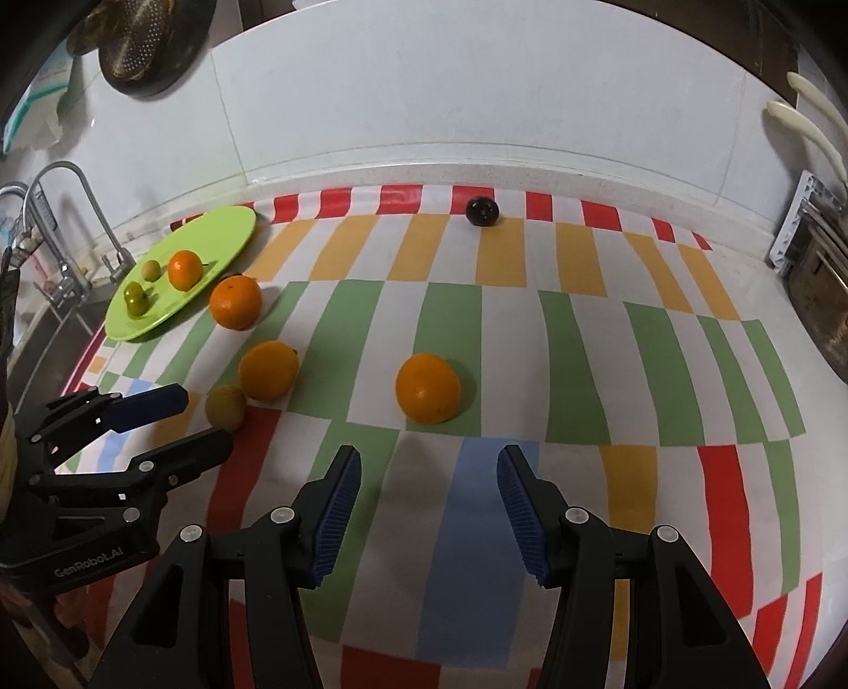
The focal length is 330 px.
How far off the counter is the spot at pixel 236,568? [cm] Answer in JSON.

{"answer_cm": 7.2}

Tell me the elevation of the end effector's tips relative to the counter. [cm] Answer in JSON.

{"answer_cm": 2.2}

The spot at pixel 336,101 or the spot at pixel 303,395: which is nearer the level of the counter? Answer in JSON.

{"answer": "spot at pixel 303,395"}

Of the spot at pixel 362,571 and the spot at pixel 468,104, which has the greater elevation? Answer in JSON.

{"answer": "spot at pixel 468,104"}

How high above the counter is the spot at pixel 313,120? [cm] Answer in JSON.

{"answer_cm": 10.4}

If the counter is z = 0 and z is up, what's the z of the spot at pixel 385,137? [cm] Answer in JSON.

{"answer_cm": 7.1}

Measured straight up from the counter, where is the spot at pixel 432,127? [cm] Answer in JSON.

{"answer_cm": 7.9}

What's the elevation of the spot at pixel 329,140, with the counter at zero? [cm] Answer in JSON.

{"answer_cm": 7.6}

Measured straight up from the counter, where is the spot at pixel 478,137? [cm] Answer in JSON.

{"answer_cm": 6.8}

